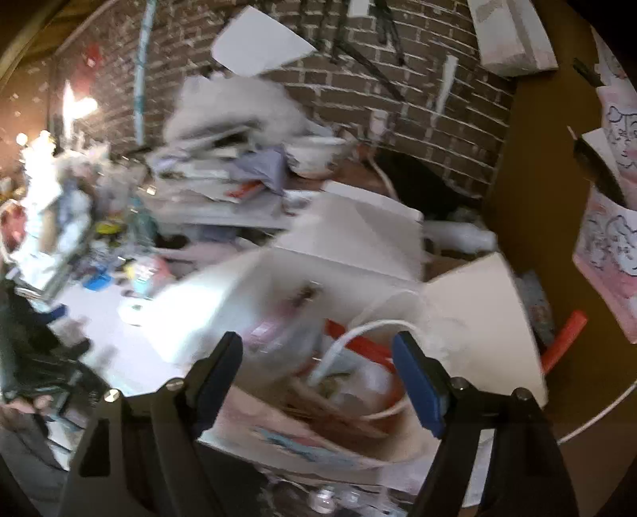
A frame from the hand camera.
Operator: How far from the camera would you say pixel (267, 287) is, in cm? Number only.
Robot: 23.8
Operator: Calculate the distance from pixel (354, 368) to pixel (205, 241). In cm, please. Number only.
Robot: 35.7
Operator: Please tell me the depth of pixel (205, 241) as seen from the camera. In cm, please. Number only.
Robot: 42.5
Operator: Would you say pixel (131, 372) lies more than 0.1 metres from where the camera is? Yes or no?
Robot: yes
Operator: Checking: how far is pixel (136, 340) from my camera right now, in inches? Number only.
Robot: 10.7
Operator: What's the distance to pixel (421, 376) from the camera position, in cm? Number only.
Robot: 7.9
